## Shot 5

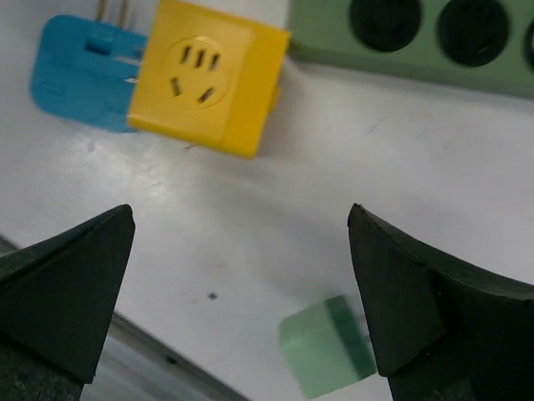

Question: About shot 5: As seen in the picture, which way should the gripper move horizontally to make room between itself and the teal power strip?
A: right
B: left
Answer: B

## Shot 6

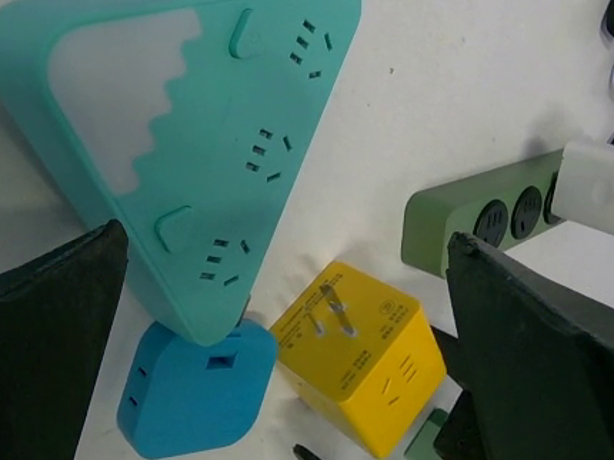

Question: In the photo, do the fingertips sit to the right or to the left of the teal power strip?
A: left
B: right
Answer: B

